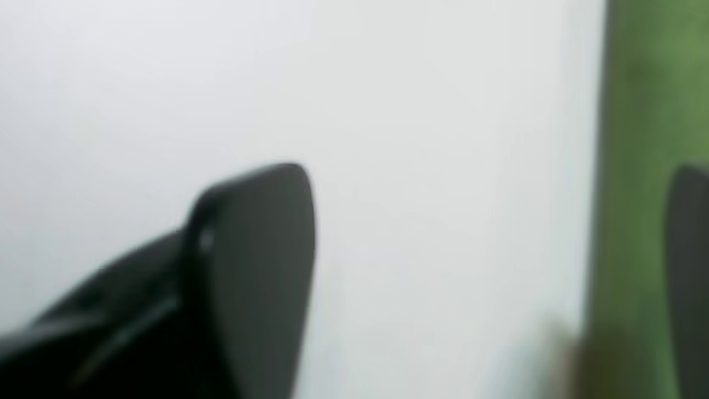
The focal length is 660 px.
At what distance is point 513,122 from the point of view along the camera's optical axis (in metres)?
0.145

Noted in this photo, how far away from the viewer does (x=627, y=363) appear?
5.42 inches

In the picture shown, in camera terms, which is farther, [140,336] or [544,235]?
[544,235]

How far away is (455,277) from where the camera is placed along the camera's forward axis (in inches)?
5.37

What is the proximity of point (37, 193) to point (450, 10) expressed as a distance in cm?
8.6

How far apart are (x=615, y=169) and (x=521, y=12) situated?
0.139 ft

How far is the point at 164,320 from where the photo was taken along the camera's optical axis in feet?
0.258

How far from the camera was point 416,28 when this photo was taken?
142 millimetres

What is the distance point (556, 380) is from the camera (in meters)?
0.139

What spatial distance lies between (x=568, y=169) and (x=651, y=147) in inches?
0.83

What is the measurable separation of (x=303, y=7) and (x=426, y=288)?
0.061 metres

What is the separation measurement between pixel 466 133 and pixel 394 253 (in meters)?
0.031

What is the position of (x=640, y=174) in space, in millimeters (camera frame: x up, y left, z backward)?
(6, -67, -145)

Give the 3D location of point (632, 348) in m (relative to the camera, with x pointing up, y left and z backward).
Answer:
(-0.034, -0.063, -0.138)

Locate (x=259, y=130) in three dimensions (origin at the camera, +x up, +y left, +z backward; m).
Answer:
(0.013, 0.017, -0.132)

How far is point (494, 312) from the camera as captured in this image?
137mm

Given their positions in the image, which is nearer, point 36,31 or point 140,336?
point 140,336

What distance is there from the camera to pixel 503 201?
0.465 feet

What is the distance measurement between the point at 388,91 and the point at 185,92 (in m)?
0.038

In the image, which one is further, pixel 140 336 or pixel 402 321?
pixel 402 321

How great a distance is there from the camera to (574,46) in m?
0.153
